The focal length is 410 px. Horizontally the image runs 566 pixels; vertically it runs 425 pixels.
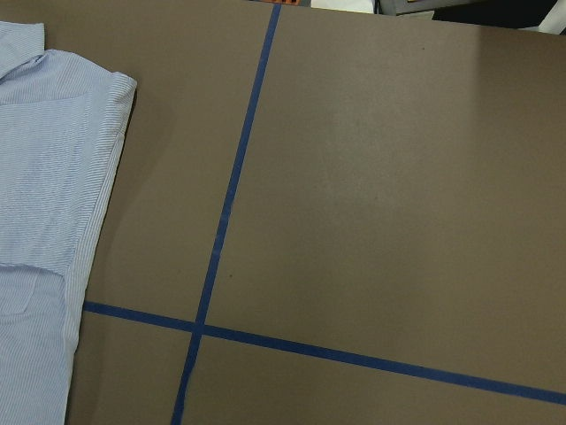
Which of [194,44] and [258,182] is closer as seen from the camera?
[258,182]

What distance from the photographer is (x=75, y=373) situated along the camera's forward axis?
404mm

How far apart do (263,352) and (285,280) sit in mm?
73

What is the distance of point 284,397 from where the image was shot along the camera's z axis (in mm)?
386

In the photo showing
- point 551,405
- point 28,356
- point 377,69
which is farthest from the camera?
point 377,69

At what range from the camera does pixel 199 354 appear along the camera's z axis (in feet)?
1.319

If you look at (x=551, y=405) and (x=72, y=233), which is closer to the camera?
(x=551, y=405)

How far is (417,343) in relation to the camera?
0.393 metres

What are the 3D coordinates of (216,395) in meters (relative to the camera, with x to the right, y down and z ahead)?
(-0.065, 0.176, 0.390)

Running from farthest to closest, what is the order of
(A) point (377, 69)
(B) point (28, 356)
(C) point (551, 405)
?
(A) point (377, 69)
(B) point (28, 356)
(C) point (551, 405)

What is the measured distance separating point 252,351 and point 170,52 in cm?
36.5

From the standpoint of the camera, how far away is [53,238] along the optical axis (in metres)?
0.437

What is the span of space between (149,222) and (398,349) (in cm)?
28.7

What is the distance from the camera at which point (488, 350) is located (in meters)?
0.388

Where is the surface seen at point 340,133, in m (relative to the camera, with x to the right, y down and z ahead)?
(0.064, -0.088, 0.460)

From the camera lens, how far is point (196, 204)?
0.446m

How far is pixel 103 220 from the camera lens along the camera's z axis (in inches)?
17.40

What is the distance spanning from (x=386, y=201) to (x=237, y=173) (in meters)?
0.164

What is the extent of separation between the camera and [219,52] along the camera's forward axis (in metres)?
0.499

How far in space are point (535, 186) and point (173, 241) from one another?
0.387 metres

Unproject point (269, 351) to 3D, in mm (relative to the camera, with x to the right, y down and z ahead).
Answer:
(-14, 137, 399)

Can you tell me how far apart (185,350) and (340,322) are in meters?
0.156
